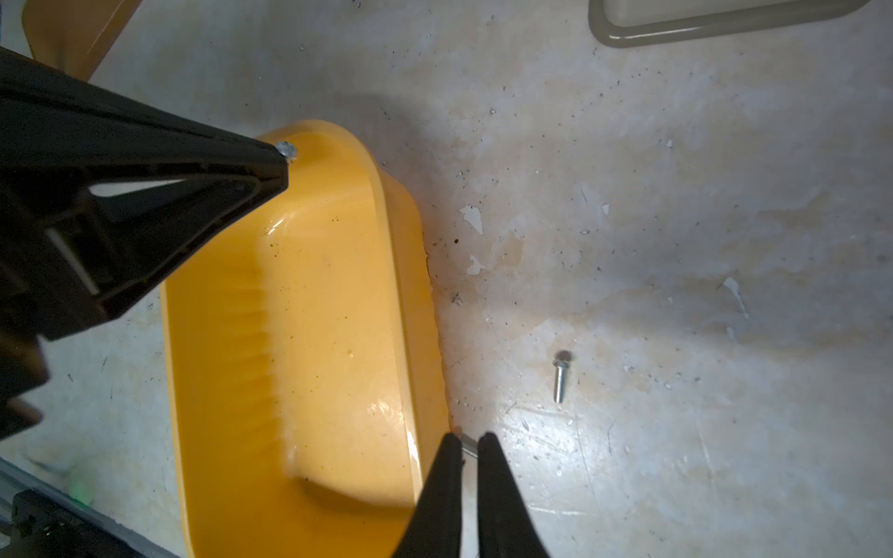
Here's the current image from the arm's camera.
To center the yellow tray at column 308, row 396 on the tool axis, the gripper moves 4 inches left and 4 inches down.
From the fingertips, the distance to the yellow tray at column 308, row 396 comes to 7 inches.
